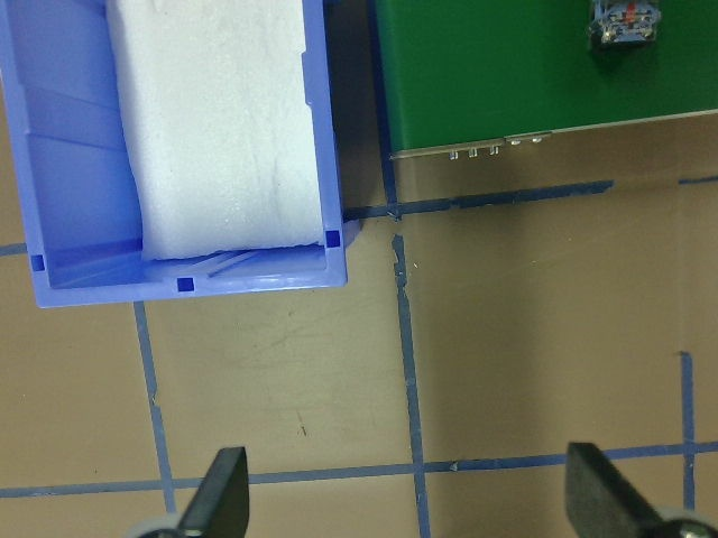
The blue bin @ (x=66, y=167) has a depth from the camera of 0.354 m.
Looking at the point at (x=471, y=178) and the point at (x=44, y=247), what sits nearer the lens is the point at (x=44, y=247).
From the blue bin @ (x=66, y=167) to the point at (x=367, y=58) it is 0.243 m.
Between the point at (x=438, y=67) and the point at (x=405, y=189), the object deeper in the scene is the point at (x=405, y=189).
